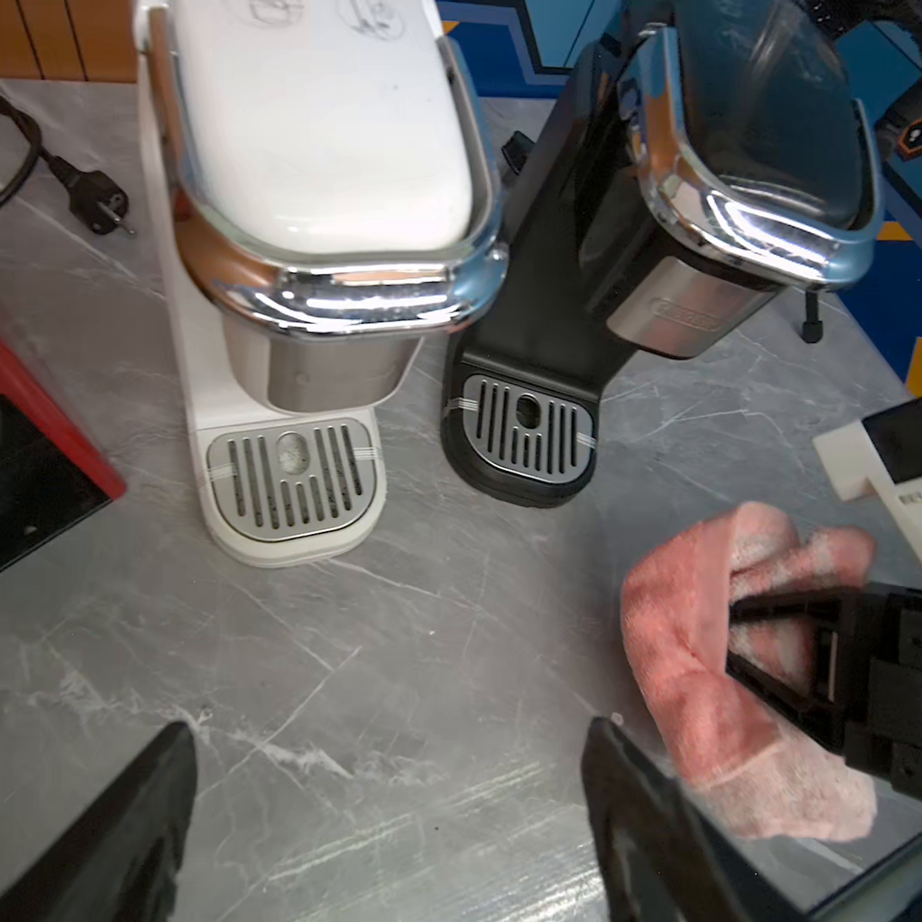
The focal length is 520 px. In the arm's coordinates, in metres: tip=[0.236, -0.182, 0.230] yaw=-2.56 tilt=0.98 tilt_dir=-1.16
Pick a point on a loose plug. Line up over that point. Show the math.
Loose plug: pixel (105, 213)
Going straight down, the gripper lands at: (294, 749)
Offset right in the picture ≈ -0.164 m
Offset up in the picture ≈ 0.321 m
Picture right, in the arm's axes = (cos(yaw), sin(yaw)) = (cos(-2.56), sin(-2.56)) = (-0.836, -0.549)
Picture up, in the arm's axes = (-sin(yaw), cos(yaw)) = (0.549, -0.836)
Move = offset right × picture right + offset up × picture up = -0.164 × (-0.836, -0.549) + 0.321 × (0.549, -0.836) = (0.313, -0.178) m
New position = tip + move = (0.236, -0.182) + (0.313, -0.178) = (0.549, -0.360) m
Length of the move = √(0.313² + (-0.178)²) = 0.360 m
Lined up to begin with (within 0.02 m)? 0.360 ≥ 0.02, so no
